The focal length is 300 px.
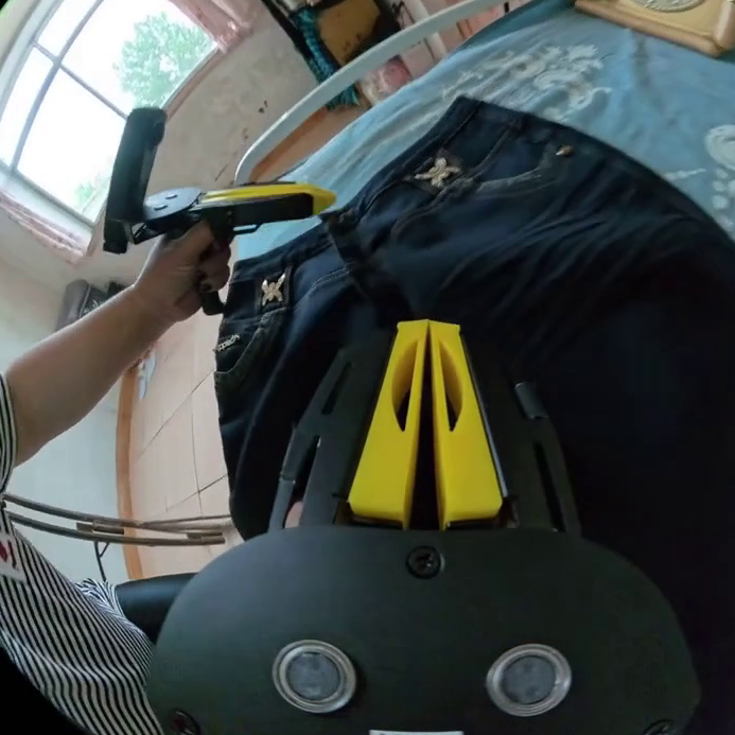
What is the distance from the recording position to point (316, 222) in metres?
0.435

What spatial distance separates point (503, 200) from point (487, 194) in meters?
0.021

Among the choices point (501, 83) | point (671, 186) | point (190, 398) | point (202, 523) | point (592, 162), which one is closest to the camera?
point (671, 186)

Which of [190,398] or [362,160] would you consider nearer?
[362,160]

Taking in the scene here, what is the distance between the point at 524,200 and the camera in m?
0.234

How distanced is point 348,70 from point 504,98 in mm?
312

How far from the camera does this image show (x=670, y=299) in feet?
0.443

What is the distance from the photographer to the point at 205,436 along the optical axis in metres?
1.771

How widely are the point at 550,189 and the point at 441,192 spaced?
0.123 meters

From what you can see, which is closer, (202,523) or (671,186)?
(671,186)

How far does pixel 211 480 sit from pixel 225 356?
5.189ft

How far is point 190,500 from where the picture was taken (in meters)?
1.747

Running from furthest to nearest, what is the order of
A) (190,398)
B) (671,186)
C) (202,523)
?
(190,398) > (202,523) > (671,186)

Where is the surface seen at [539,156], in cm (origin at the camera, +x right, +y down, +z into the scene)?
(17.8, -22.8, 23.0)

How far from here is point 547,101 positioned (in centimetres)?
24.9

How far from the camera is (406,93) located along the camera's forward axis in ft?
1.373

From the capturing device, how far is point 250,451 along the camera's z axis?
339 millimetres

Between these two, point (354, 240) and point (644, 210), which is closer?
point (644, 210)

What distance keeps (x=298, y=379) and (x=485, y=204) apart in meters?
0.280

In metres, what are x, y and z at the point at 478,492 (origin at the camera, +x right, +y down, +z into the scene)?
(0.025, 0.030, 0.063)

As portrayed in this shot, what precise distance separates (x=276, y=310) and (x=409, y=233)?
205mm

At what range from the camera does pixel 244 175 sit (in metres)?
0.538

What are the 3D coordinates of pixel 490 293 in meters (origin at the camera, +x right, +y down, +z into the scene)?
(0.099, -0.060, 0.221)
